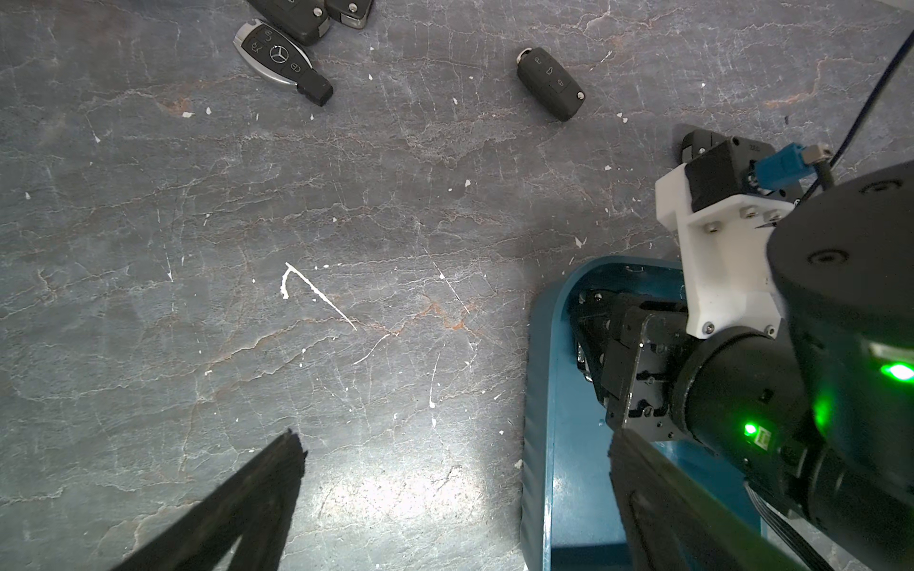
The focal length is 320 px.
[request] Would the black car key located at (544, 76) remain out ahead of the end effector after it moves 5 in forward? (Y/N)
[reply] Y
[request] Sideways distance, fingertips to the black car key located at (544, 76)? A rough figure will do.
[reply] right by 8 cm
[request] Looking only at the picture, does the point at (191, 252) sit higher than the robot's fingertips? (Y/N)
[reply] Y
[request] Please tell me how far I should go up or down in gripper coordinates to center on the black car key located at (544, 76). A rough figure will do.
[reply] up by 11 cm
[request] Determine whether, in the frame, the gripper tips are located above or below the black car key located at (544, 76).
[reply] below
